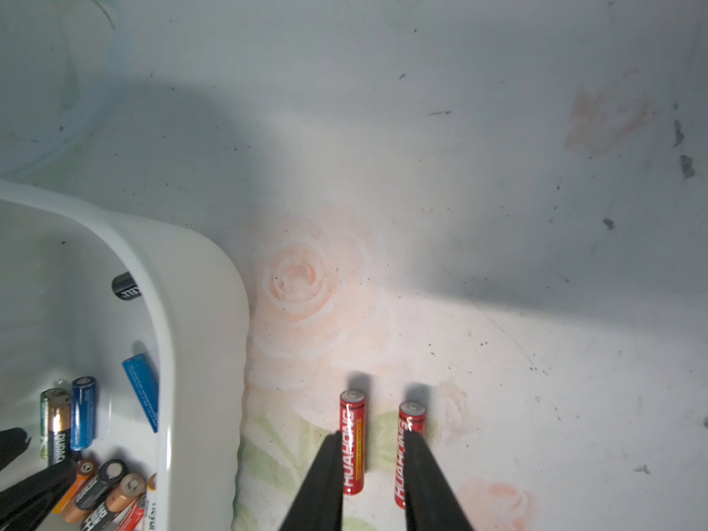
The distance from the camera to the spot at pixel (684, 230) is 12 cm.
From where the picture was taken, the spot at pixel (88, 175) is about 18 cm away.
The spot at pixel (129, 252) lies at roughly 10 cm from the camera.
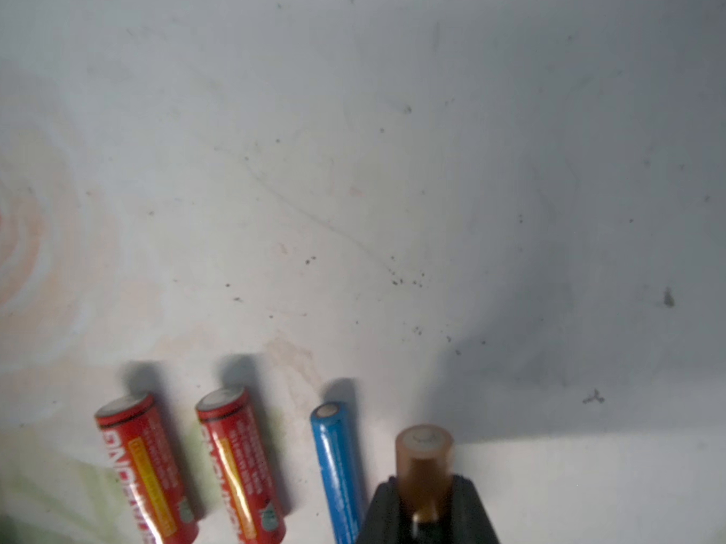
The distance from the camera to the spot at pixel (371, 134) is 9 cm.
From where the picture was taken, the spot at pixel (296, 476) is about 12 cm away.
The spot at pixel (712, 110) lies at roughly 8 cm from the camera.
